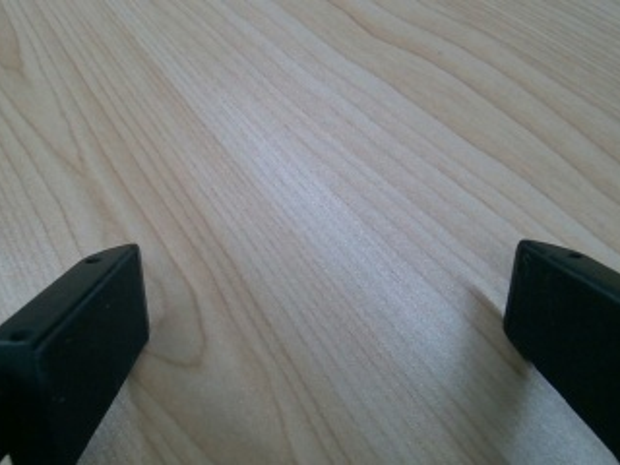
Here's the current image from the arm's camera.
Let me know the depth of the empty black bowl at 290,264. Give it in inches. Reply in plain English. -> I don't see the empty black bowl anywhere in the frame.
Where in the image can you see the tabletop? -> 314,175
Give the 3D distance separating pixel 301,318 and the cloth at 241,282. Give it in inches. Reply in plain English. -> No cloth in view, so I can't say.
